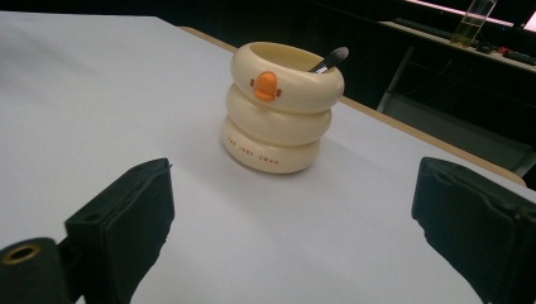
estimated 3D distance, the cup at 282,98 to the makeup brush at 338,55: 8 cm
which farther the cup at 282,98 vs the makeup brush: The makeup brush
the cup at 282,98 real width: 10 cm
